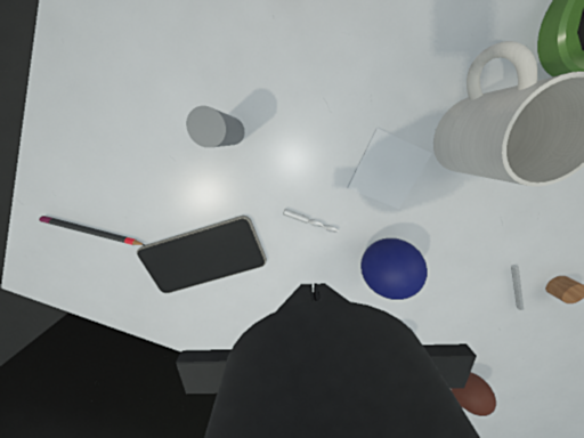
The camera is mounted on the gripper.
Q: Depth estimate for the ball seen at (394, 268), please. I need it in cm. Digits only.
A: 22.0
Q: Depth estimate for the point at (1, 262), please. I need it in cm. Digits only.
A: 105.3
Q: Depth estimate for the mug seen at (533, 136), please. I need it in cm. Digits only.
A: 20.6
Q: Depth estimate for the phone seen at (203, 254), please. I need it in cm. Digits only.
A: 27.2
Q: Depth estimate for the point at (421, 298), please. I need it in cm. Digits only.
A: 31.3
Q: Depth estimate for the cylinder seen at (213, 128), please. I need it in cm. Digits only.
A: 15.9
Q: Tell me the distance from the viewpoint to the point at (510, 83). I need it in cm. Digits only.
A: 22.0
